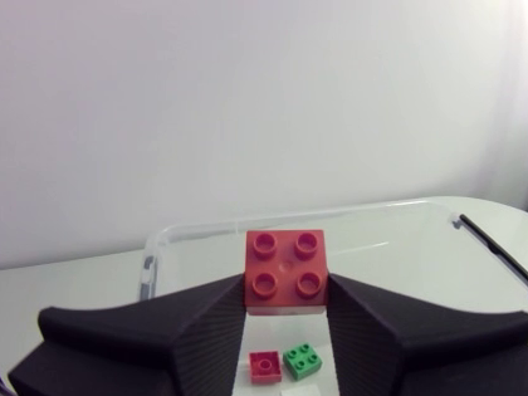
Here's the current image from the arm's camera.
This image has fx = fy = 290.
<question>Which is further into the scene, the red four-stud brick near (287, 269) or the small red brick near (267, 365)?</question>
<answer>The small red brick</answer>
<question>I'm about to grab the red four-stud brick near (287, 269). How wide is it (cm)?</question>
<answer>3.1 centimeters</answer>
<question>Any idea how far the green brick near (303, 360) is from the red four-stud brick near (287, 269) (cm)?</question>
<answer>21.9 centimeters</answer>
